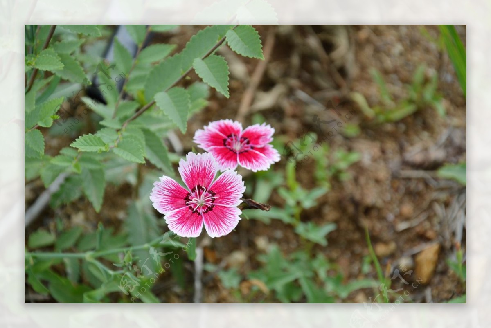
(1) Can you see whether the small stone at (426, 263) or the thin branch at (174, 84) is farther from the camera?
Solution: the small stone
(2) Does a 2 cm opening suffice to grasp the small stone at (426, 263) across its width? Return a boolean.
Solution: true
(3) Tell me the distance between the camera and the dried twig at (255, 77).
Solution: about 36.4 cm
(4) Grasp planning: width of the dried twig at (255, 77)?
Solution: about 0.5 cm
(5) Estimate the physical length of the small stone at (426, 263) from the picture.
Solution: about 1.9 cm
